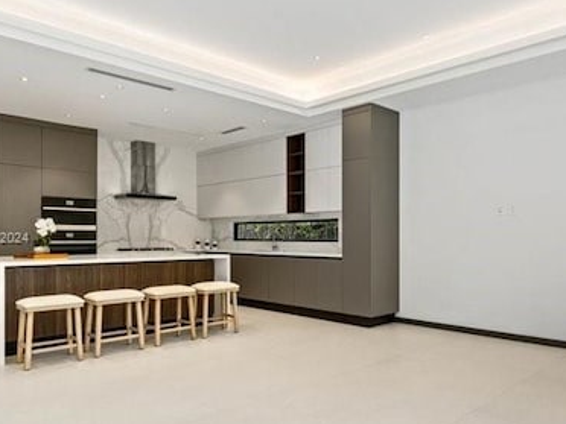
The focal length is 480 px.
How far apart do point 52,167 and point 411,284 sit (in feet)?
17.8

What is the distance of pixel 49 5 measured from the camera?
4383 millimetres

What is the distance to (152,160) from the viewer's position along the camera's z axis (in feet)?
29.3

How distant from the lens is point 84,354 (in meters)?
4.82

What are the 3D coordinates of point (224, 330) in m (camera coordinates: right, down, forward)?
(-0.72, 1.49, 5.97)

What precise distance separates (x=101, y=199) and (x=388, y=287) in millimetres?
5077

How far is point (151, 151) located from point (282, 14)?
5084mm

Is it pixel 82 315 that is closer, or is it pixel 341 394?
pixel 341 394

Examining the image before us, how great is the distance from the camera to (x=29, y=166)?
7.13m

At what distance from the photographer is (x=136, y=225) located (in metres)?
8.77

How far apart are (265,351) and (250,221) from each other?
4.13 meters

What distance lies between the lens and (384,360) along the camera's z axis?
4357 millimetres

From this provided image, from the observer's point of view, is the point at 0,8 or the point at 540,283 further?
the point at 540,283

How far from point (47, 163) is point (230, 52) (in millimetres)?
3547

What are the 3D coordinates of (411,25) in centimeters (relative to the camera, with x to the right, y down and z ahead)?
(126, -181, 467)

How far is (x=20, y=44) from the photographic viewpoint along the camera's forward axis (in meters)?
4.36

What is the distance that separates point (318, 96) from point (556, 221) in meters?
3.36

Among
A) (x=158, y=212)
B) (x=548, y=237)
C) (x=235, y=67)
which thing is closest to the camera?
(x=548, y=237)

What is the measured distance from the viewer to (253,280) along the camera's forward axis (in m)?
8.00

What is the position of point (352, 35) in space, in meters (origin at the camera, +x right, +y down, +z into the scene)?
(0.72, -1.79, 4.93)

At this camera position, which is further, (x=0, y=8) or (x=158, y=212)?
(x=158, y=212)

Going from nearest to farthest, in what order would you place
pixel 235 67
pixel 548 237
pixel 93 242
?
pixel 548 237
pixel 235 67
pixel 93 242

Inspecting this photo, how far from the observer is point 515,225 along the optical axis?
17.1ft
